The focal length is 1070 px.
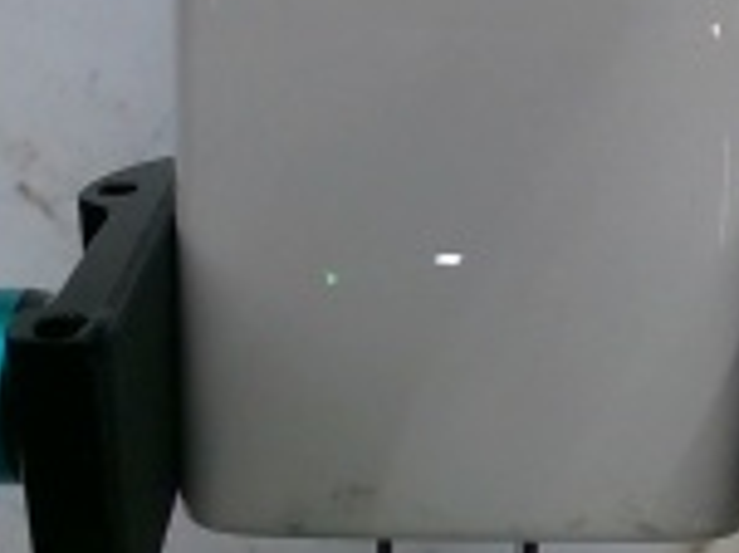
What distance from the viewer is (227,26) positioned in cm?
8.7

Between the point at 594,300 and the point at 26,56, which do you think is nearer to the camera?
the point at 594,300

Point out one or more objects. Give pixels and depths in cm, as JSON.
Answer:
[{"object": "white plug adapter", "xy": [472, 212], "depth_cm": 8.8}]

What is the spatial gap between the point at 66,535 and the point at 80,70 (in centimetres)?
15.4

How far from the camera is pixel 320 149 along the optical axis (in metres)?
0.088

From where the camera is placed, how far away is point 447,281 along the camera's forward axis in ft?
0.291

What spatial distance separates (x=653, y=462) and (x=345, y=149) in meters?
0.037

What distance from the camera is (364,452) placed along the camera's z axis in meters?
0.091

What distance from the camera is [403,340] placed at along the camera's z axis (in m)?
0.090

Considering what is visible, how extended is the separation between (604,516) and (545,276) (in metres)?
0.022

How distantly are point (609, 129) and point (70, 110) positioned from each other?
15.2 cm

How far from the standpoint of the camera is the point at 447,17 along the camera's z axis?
8.6 centimetres

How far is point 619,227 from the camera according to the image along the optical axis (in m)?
0.088

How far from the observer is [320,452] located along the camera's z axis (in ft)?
0.300

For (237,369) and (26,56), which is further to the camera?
(26,56)

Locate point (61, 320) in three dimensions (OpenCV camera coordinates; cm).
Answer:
(-2.2, 0.3, 7.6)

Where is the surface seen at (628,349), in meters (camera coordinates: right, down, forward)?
(0.022, 0.006, 0.089)
